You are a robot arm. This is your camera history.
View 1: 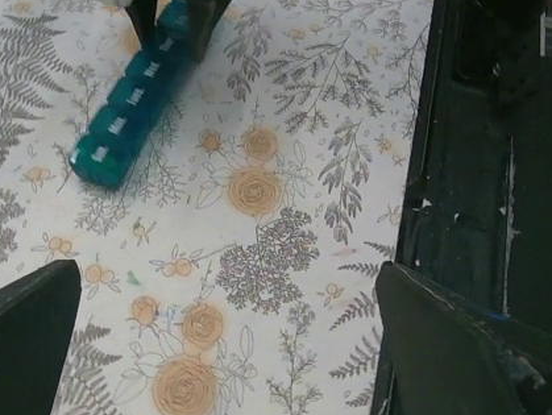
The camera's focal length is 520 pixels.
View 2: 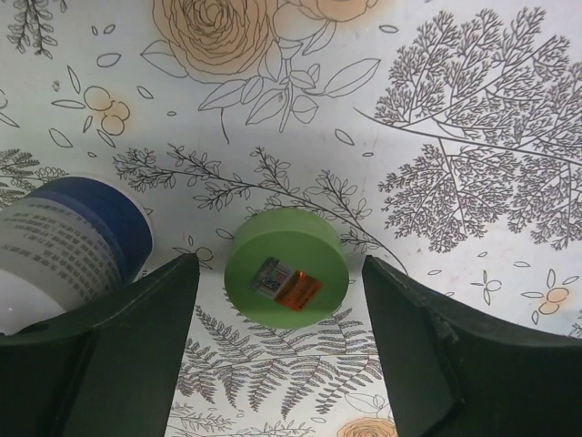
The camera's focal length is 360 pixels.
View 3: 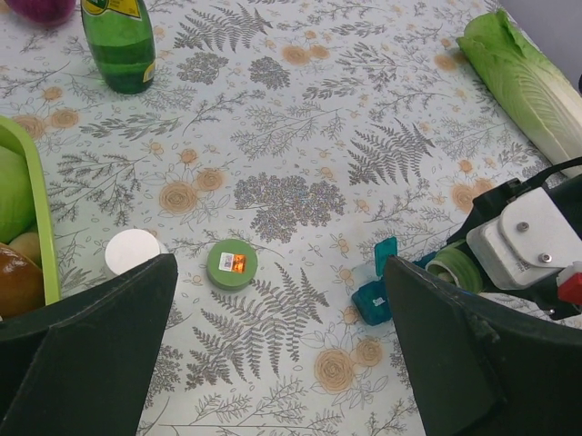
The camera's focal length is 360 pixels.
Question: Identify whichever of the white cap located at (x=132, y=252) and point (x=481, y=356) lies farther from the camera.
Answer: white cap located at (x=132, y=252)

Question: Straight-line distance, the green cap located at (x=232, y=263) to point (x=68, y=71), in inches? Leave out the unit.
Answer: 12.4

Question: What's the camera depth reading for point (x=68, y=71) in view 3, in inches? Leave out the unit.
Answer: 16.7

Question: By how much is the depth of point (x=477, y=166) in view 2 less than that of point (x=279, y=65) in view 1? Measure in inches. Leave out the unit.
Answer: 11.9

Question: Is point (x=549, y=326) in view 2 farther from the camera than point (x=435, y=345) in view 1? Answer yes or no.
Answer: Yes.

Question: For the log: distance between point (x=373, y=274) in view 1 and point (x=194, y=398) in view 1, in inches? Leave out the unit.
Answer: 5.7

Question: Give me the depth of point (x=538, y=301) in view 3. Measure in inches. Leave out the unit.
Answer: 9.5

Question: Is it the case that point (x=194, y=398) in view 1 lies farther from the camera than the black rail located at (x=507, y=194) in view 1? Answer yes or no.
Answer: No.

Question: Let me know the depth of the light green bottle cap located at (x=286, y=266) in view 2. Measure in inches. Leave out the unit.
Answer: 5.3

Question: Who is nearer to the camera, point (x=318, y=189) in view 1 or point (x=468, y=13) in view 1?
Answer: point (x=318, y=189) in view 1

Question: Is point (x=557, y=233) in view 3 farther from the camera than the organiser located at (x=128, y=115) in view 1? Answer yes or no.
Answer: No.

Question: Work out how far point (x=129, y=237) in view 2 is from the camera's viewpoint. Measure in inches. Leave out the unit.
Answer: 5.0

